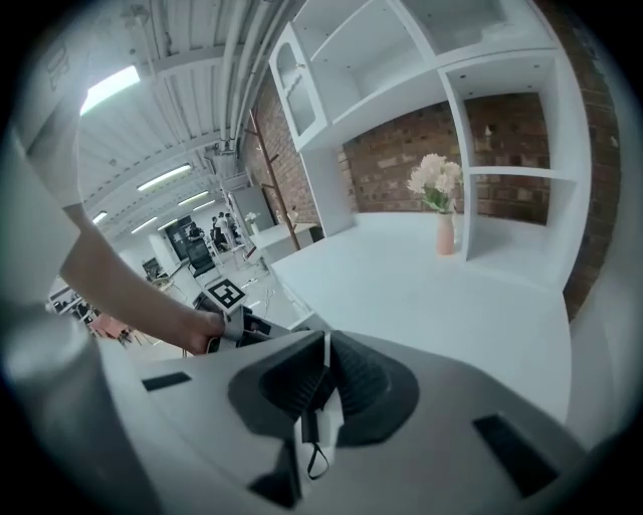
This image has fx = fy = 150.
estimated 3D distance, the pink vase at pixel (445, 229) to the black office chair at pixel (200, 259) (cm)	423
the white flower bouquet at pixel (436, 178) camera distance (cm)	29
